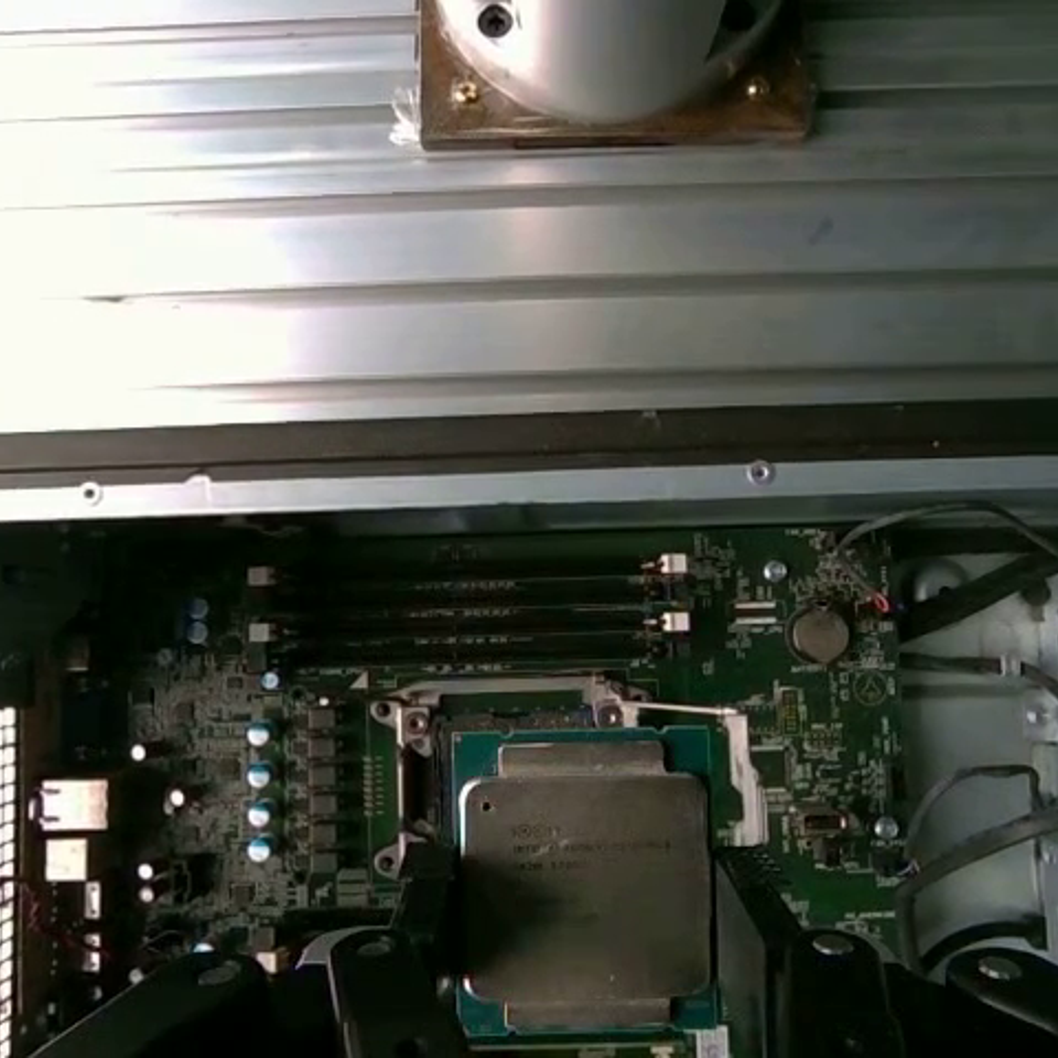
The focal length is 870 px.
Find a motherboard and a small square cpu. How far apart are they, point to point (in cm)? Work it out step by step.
Motherboard: pixel (585, 710), depth: about 31.7 cm
Small square cpu: pixel (585, 838), depth: about 15.3 cm
Difference across the image: about 1.3 cm
Depth difference = 31.7 - 15.3 = 16.4 cm
Straight-line distance = sqrt(difference across the image^2 + depth difference^2) = sqrt(1.3^2 + 16.4^2) = 16.5 cm
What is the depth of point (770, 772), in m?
0.32
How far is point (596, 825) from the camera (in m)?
0.15
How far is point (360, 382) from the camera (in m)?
0.34
